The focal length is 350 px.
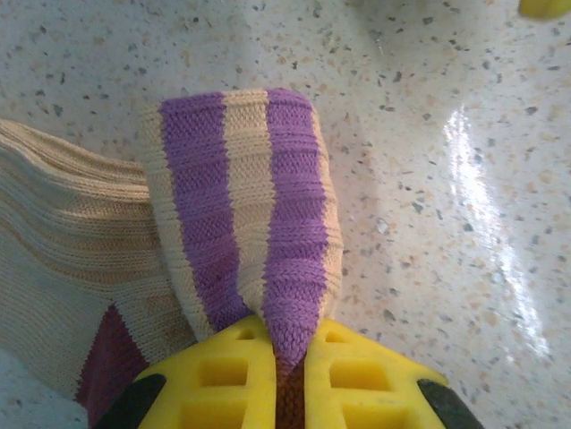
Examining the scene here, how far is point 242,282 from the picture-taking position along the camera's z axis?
3.39 inches

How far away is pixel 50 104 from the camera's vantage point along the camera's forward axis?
0.423ft

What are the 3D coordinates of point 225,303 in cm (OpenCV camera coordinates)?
(-1.5, 2.2, 8.8)

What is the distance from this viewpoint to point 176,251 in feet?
0.286

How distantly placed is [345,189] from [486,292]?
0.189 feet

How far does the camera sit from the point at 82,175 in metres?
0.114

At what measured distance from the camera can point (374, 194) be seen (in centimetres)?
11.9

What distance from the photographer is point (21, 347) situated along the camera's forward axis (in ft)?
0.396

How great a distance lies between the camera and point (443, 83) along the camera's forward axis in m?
0.119

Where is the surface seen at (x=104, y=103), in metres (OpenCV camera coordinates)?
(-0.067, -0.041, 0.128)

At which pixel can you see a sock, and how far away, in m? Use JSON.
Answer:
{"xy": [259, 214], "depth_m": 0.088}

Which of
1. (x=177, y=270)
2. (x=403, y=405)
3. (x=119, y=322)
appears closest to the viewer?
(x=403, y=405)

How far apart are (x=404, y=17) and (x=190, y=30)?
0.254ft

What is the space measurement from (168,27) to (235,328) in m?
0.111

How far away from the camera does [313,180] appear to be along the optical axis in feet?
0.291

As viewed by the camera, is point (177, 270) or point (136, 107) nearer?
point (177, 270)
